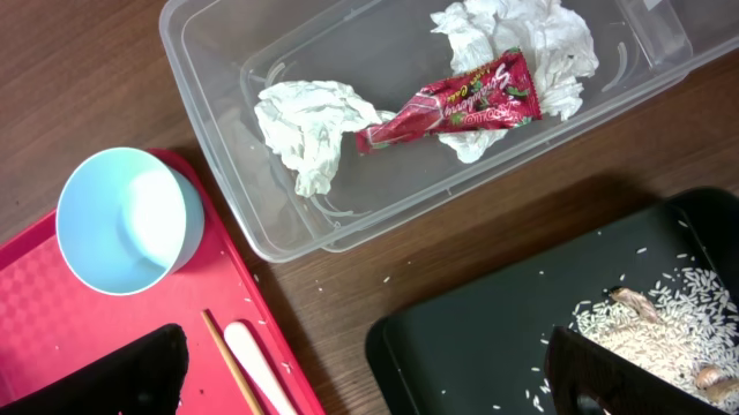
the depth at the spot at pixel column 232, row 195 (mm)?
The camera is 226 millimetres from the spot at pixel column 232, row 195.
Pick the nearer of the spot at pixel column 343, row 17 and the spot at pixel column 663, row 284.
It looks like the spot at pixel column 663, row 284 is nearer.
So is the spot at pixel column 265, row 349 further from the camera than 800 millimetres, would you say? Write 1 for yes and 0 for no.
0
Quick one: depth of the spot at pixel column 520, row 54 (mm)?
266 millimetres, roughly.
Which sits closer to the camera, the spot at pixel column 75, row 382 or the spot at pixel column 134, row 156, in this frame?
The spot at pixel column 75, row 382, it seems.
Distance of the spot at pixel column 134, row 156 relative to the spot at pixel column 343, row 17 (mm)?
Roughly 212 millimetres in a straight line.
